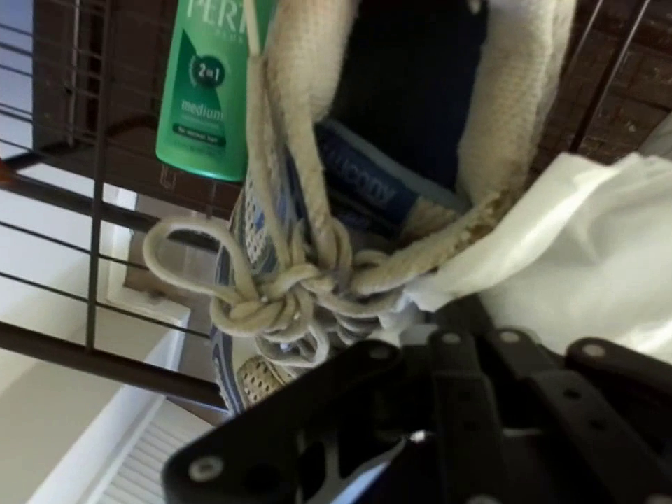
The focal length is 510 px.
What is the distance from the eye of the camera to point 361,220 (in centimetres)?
16.5

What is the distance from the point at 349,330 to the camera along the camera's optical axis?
16.1 centimetres

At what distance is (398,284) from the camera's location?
0.148m

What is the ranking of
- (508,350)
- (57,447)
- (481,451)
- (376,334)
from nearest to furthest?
(481,451), (508,350), (376,334), (57,447)

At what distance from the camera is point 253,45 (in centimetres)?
18.6

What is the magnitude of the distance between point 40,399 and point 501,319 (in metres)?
1.208

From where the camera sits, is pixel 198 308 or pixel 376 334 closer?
pixel 376 334

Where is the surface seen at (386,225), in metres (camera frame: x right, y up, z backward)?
(0.016, 0.009, -0.163)

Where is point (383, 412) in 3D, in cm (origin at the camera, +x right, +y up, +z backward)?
(1.1, -3.8, -12.0)

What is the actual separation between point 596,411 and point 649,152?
0.150 m

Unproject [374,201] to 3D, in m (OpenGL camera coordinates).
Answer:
(0.012, 0.016, -0.161)

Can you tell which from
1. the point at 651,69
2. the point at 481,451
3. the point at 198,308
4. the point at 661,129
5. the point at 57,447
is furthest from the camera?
the point at 198,308

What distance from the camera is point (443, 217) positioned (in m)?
0.155

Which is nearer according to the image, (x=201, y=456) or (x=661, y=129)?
(x=201, y=456)

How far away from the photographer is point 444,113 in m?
0.154

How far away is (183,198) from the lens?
1.894ft

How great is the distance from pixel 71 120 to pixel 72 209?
15.0cm

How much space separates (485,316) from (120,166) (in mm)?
534

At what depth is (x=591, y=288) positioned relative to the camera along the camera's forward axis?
143 mm

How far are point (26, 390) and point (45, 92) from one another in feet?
2.633

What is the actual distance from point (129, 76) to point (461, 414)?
569 millimetres

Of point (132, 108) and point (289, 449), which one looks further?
point (132, 108)

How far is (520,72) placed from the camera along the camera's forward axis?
13.5 centimetres
